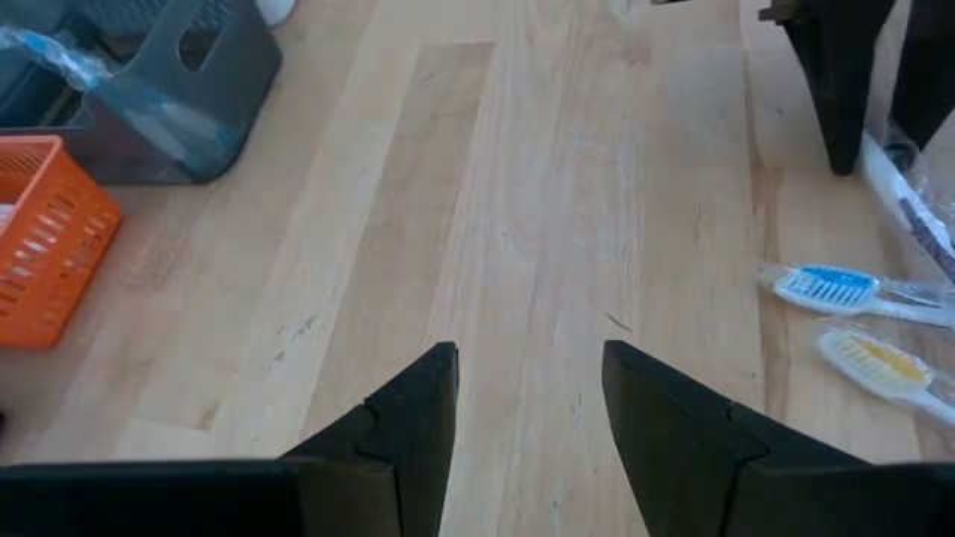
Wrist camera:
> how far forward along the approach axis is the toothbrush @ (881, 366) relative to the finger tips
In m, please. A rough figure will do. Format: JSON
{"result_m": 0.06}
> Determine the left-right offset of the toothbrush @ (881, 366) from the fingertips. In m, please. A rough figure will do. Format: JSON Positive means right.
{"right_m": 0.14}
